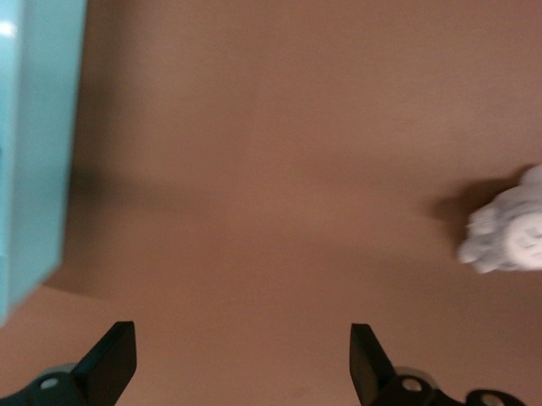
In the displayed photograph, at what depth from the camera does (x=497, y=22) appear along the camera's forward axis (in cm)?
33.5

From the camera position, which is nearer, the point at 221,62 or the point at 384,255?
the point at 221,62

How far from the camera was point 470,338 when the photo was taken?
0.423m

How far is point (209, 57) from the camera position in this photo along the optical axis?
34.4cm

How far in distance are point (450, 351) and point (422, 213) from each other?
0.178 m

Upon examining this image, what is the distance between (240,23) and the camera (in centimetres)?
33.6

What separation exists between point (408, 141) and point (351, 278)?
0.517ft

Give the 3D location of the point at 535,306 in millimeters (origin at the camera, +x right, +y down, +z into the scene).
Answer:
(299, 118, 412)

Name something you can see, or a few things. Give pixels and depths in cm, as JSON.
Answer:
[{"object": "plush toy", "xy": [518, 235], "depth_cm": 31.8}]

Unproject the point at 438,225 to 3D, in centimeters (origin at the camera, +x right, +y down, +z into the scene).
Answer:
(17.8, 2.3, 38.7)

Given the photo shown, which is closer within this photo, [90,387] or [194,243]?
[90,387]

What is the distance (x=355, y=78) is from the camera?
348mm

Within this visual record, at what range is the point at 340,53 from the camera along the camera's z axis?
342mm

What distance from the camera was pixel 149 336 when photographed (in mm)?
425

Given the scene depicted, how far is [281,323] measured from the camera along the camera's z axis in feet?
1.373

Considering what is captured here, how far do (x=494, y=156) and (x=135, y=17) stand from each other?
1.227 feet

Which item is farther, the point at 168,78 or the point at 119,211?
the point at 119,211

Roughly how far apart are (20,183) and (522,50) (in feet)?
1.507
